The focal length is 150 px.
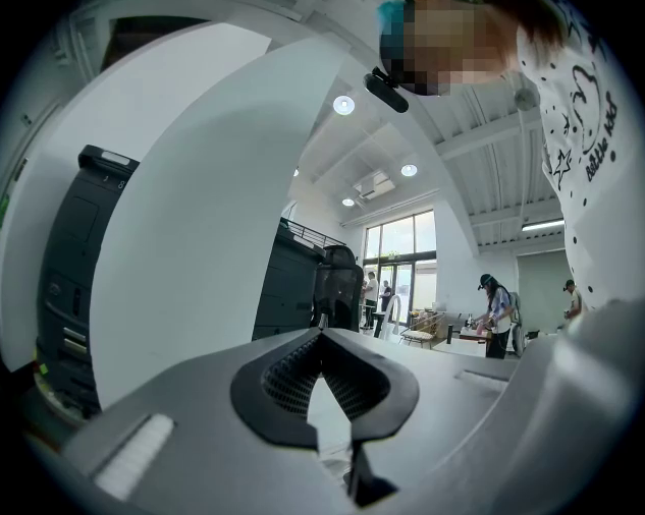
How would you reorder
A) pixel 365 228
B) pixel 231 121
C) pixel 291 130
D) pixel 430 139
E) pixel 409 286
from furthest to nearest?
1. pixel 365 228
2. pixel 409 286
3. pixel 430 139
4. pixel 291 130
5. pixel 231 121

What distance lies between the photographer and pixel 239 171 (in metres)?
0.168

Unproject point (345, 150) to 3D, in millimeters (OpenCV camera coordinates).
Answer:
(792, -3600, 4459)

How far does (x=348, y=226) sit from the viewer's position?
7.579 m

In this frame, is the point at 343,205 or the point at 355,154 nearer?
the point at 355,154

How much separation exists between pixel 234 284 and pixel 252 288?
0.070 feet

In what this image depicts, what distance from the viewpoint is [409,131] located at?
3.514ft

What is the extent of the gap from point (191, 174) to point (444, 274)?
536.6 centimetres

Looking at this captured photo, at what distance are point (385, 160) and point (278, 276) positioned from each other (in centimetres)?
549.6

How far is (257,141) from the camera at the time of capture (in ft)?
0.595

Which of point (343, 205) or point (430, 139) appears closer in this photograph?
point (430, 139)

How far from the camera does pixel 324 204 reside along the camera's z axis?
6.900 m

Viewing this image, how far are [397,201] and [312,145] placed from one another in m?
3.649

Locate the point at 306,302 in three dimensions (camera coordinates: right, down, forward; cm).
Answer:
(-8.6, 24.0, 78.9)

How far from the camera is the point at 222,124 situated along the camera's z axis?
150 millimetres

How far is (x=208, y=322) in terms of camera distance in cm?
14.1

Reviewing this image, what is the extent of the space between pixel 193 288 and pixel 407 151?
5.639 m

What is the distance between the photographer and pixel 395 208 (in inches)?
213.37

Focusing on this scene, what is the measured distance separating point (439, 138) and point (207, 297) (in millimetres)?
2255

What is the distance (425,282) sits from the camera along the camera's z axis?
176.54 inches

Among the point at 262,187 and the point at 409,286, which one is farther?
the point at 409,286

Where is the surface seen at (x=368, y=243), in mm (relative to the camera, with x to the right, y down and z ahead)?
(2094, -625, 6825)

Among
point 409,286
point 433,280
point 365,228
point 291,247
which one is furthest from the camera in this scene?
point 365,228
